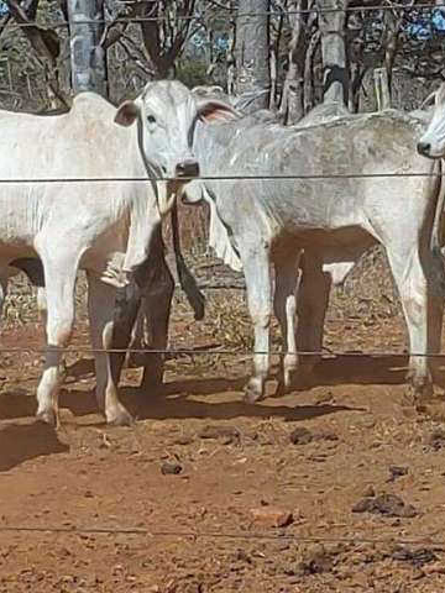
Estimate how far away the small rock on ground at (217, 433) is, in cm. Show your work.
Edges: (198, 433), (241, 436)
Real size ≈ 21.7 cm
Apparent size = √((241 - 198)² + (436 - 433)²) = 43 px
Focal length ≈ 1520 px
Depth = focal length × real size / apparent size = 1520 × 21.7 / 43 = 767.1 cm
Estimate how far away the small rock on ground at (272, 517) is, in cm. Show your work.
Edges: (250, 512), (294, 520)
Real size ≈ 17.6 cm
Apparent size = √((294 - 250)² + (520 - 512)²) = 45 px
Depth = focal length × real size / apparent size = 1520 × 17.6 / 45 = 594.5 cm
